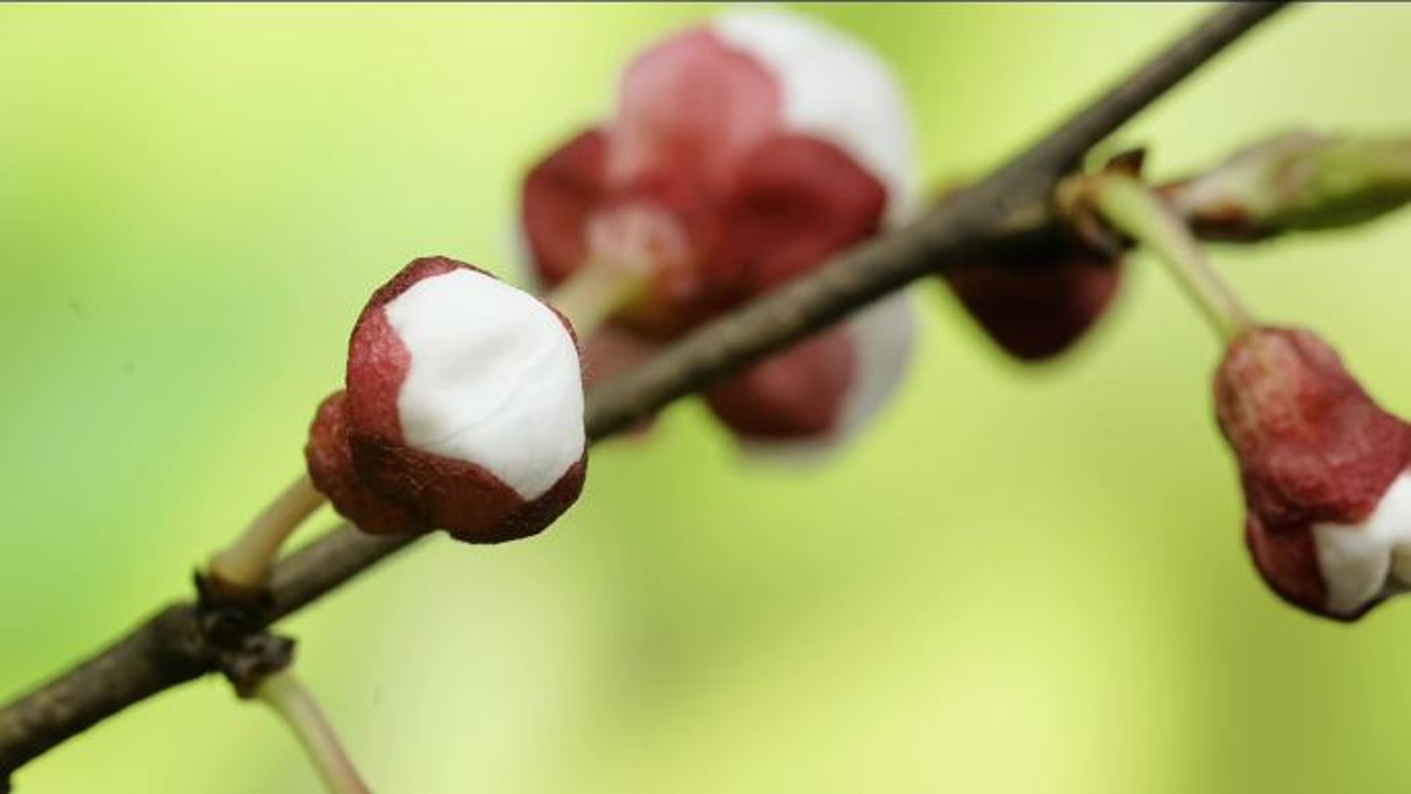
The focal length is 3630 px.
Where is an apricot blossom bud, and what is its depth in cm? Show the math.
Position in the image: (737, 205)
Endpoints: (692, 27), (803, 440)
Apparent size = √((803 − 692)² + (440 − 27)²) = 428 px
True size ≈ 1.5 cm
Depth = focal length × true size / apparent size = 3630 × 1.5 / 428 = 12.7 cm
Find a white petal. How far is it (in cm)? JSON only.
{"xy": [489, 380], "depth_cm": 9.3}
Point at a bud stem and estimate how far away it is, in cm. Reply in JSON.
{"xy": [1170, 246], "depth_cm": 10.7}
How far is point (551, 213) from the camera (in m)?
0.133
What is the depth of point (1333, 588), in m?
0.103
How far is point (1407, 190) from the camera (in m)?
0.103
